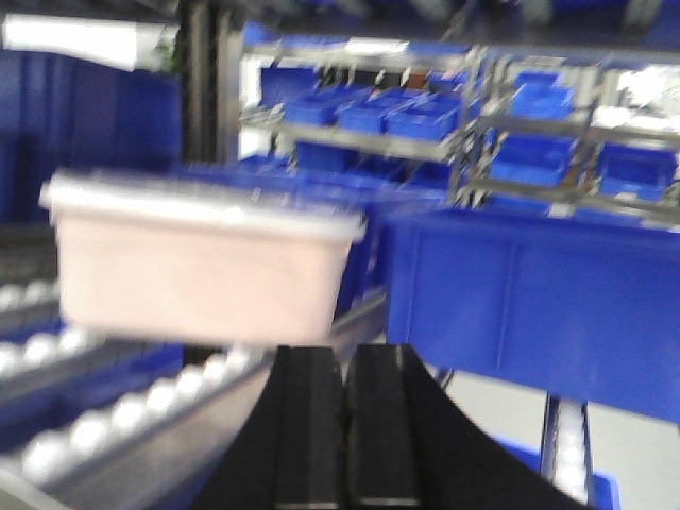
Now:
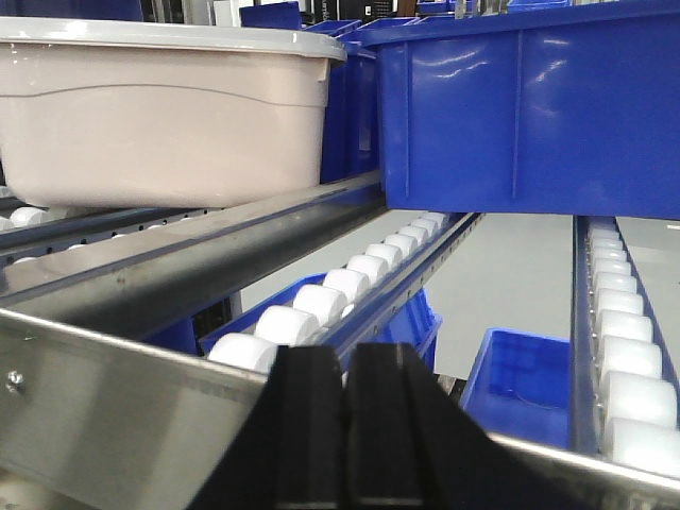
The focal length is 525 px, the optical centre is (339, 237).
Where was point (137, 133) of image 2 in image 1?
[185, 288]
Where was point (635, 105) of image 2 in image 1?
[603, 317]
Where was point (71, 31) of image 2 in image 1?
[146, 210]
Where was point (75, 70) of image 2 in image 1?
[143, 237]
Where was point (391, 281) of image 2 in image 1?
hidden
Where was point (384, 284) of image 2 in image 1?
hidden
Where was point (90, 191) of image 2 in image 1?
[136, 331]
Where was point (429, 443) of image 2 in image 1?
on the gripper
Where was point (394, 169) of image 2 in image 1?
[397, 325]
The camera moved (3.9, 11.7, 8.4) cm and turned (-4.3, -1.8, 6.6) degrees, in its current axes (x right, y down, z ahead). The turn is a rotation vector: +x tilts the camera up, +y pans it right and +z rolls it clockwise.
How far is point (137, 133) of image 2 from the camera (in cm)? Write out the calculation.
Same point in image 1: (185, 288)
Lens distortion: small
Corrected for the turn = (185, 288) rotated by (4.3, 1.8, -6.6) degrees = (208, 264)
Parallax in y = 264 - 133 = 131 px
Pixels from centre = 264 - 237 = 27 px
Depth = (focal length · move down - pixels from centre · move ahead) / parallax = (525 · 11.7 - 27 · 8.4) / 131 = (6142.5 - 226.8) / 131 = 5915.7 / 131 = 45.2 cm
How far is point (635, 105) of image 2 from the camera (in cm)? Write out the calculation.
Same point in image 1: (603, 317)
Lens distortion: small
Corrected for the turn = (603, 317) rotated by (4.3, 1.8, -6.6) degrees = (627, 246)
Parallax in y = 246 - 105 = 141 px
Pixels from centre = 246 - 237 = 9 px
Depth = (focal length · move down - pixels from centre · move ahead) / parallax = (525 · 11.7 - 9 · 8.4) / 141 = (6142.5 - 75.6) / 141 = 6066.9 / 141 = 43.0 cm
